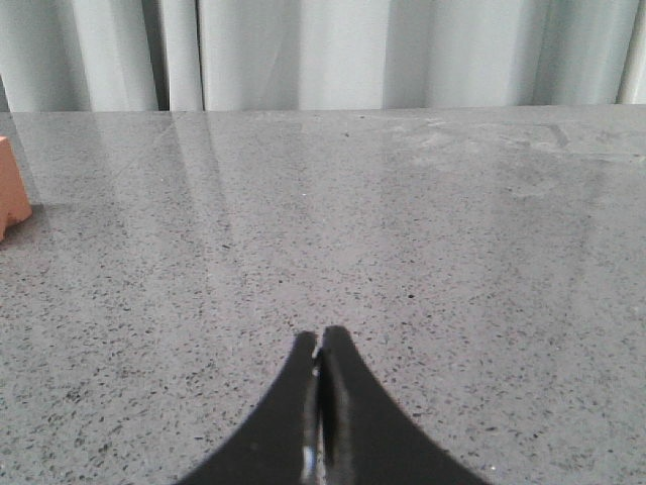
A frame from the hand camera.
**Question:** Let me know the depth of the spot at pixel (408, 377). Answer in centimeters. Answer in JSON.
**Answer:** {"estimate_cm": 22.0}

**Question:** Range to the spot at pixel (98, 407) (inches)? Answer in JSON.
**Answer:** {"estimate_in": 8.2}

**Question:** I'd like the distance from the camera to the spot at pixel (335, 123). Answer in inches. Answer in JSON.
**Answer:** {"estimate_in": 23.0}

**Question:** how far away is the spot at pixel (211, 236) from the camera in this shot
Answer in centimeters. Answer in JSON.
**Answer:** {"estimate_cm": 33.9}

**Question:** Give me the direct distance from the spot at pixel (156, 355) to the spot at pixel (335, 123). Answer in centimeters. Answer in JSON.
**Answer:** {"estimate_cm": 40.6}

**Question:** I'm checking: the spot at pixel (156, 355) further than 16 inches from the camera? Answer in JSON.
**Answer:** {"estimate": false}

